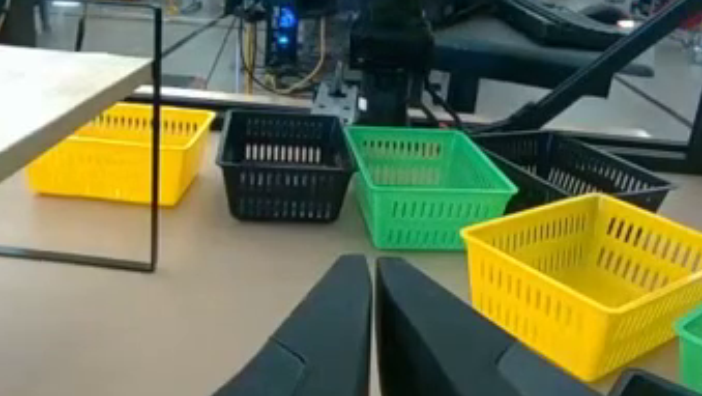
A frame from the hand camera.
Depth of the surface at (17, 336) from the viewer? (in centimeters) A rough figure will do. Digits only. 40
Where along the depth axis is the surface at (336, 227), counting from the camera? (in centimeters) A rough figure will do. Digits only. 58
which of the surface at (307, 330) and the surface at (59, 270) does the camera see from farther away surface at (59, 270)
The surface at (230, 368) and the surface at (284, 384): which of them is farther from the lens? surface at (230, 368)
In this picture, how far from the camera is the surface at (40, 266)? (in centimeters) A rough figure will do. Digits only. 47
Find the distance between the surface at (230, 368) and the surface at (17, 336). (in centimeters) A rough figure will do. Digits only. 13
